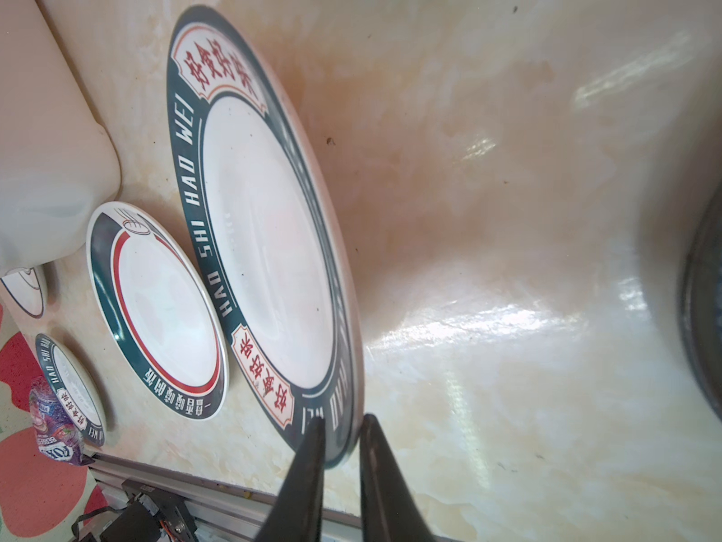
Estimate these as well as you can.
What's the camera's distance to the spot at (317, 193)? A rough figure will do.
approx. 7 cm

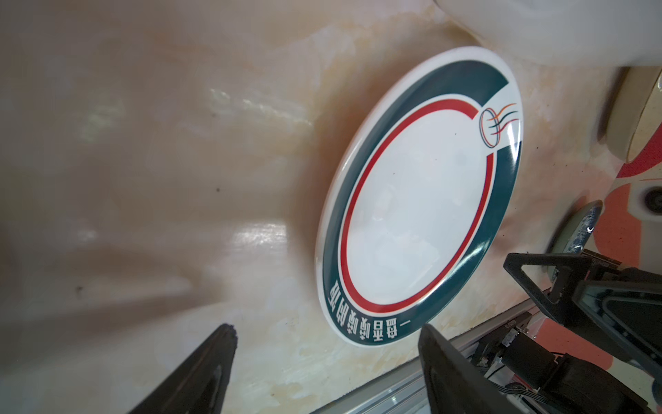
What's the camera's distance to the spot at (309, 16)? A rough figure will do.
approx. 9 cm

